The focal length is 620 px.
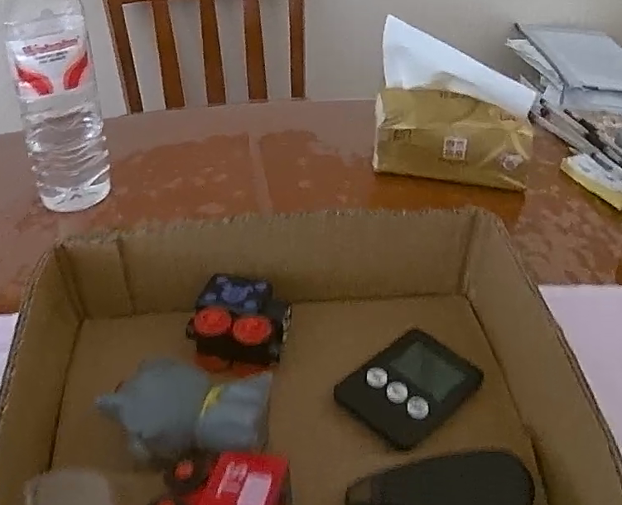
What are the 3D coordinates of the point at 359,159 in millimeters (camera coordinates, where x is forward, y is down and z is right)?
(532, -81, 43)

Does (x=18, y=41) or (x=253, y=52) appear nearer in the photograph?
(x=18, y=41)

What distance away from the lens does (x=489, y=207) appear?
485 mm

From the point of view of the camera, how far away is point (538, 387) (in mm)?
284

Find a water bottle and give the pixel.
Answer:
(60, 80)

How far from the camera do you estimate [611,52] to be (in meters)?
1.155

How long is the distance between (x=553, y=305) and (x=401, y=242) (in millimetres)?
125

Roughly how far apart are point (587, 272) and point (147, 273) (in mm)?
312

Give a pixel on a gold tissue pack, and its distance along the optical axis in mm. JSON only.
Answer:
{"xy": [451, 142], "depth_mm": 484}

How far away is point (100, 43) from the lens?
3.723ft

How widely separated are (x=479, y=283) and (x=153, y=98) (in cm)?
96.4

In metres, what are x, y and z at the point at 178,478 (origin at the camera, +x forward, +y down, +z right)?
(0.228, 0.089, -0.051)

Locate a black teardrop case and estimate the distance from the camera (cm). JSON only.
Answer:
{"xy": [443, 490], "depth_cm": 24.7}

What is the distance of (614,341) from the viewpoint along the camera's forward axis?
368mm

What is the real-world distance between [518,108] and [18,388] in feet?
1.282

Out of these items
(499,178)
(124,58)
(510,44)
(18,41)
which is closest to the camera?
(18,41)

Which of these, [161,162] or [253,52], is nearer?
[161,162]

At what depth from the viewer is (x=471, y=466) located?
10.13 inches

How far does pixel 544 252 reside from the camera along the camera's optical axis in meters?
0.442

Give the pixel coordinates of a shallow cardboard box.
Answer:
(588, 387)

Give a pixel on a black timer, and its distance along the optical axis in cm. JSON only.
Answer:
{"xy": [410, 387], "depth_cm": 30.4}

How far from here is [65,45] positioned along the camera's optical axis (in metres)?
0.391
